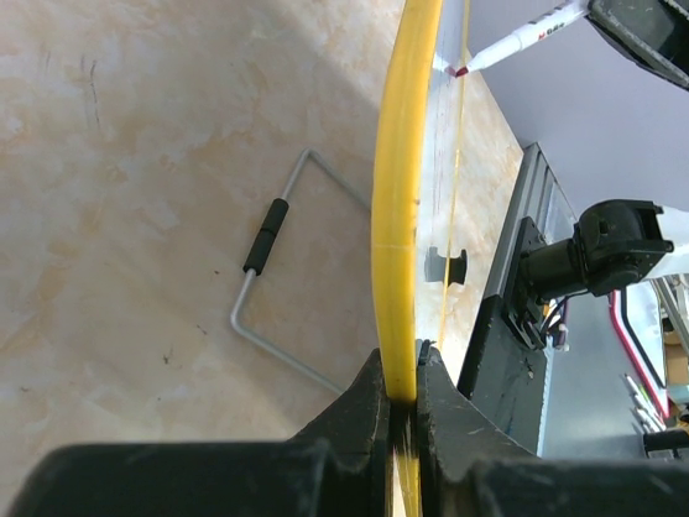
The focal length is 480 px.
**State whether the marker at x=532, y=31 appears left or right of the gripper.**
Right.

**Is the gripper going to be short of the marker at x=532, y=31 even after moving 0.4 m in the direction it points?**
No.

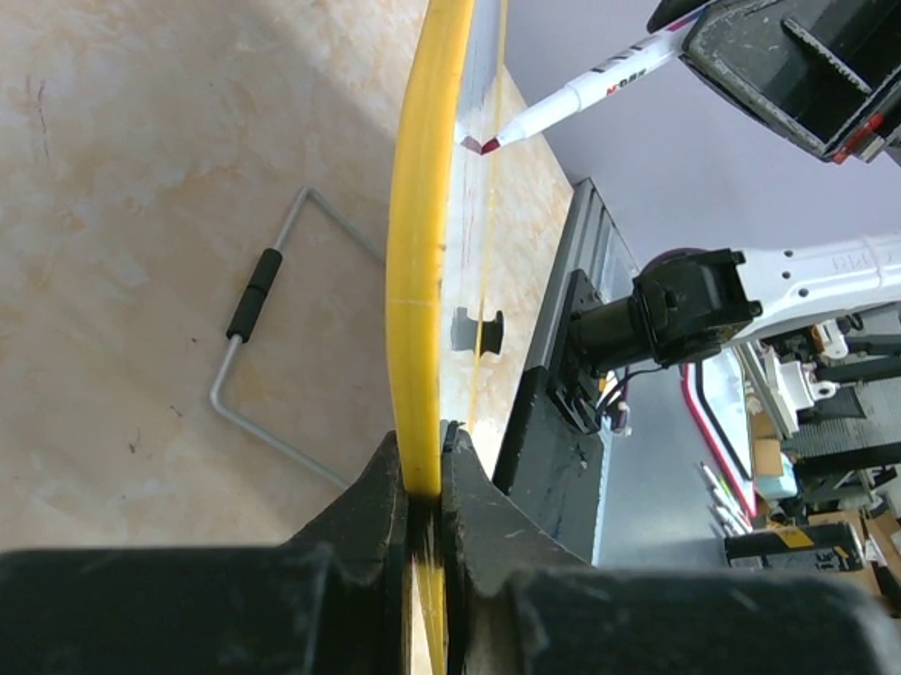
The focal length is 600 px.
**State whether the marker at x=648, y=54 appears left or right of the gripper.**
Right.

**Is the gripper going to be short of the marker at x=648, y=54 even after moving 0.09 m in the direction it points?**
Yes.

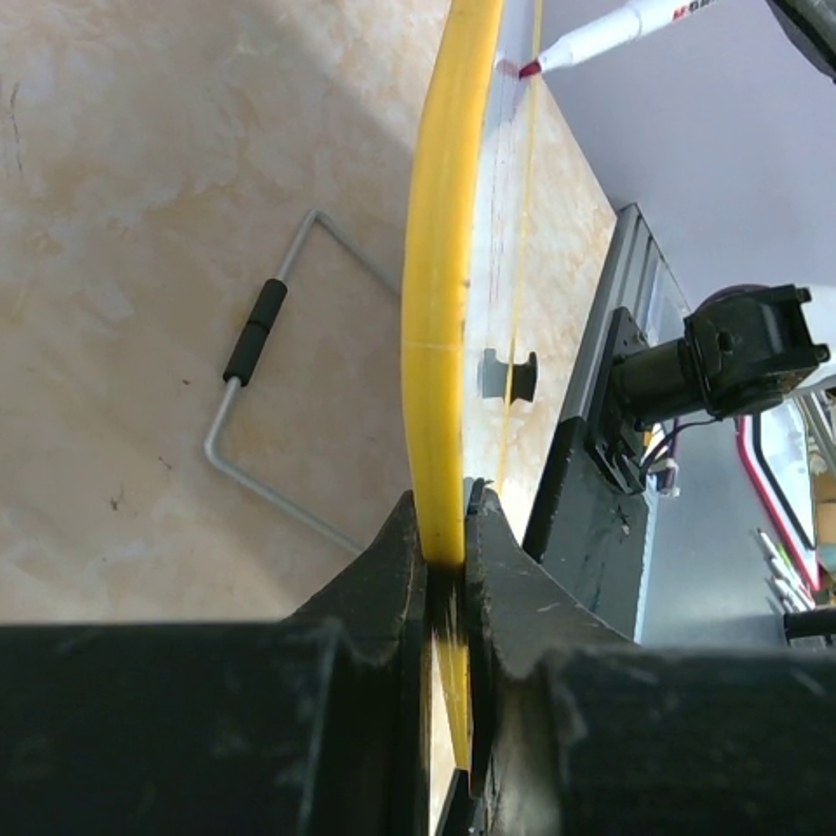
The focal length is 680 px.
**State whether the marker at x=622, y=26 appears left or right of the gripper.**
Right.

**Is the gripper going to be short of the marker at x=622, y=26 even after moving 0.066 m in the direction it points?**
Yes.

